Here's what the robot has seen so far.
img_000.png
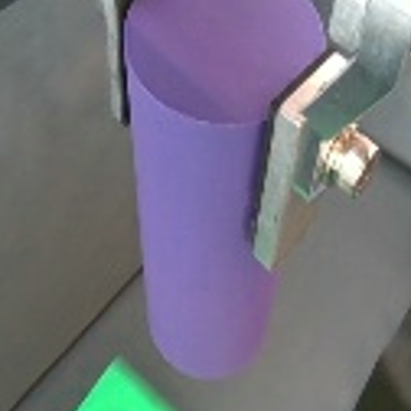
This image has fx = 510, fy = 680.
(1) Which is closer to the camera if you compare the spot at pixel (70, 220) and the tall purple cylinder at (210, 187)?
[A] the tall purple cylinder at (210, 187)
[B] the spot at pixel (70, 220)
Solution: A
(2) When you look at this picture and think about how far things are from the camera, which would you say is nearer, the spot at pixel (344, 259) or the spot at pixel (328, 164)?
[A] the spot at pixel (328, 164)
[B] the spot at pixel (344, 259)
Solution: A
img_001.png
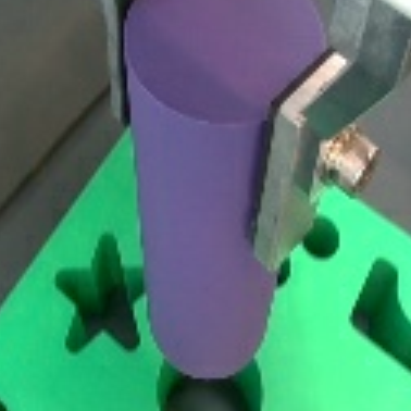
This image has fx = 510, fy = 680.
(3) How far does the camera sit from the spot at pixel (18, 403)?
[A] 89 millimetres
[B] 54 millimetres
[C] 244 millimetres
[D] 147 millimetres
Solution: C
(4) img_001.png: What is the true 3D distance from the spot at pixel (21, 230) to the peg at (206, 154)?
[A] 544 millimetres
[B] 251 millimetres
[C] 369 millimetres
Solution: B
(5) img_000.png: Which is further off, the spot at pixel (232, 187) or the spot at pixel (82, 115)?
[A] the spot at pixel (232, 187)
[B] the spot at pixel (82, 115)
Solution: B
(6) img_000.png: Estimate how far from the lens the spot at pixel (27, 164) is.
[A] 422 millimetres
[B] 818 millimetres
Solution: A
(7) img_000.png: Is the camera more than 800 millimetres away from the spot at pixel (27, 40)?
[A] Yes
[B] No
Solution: B
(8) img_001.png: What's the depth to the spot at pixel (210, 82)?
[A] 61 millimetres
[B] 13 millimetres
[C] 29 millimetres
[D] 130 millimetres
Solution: D
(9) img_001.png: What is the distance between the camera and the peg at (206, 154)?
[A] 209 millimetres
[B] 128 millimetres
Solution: B
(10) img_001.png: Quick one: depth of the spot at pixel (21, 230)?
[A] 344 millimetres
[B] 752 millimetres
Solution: A
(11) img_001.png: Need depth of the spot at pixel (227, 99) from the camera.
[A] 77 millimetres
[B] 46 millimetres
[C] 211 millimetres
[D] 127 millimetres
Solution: D
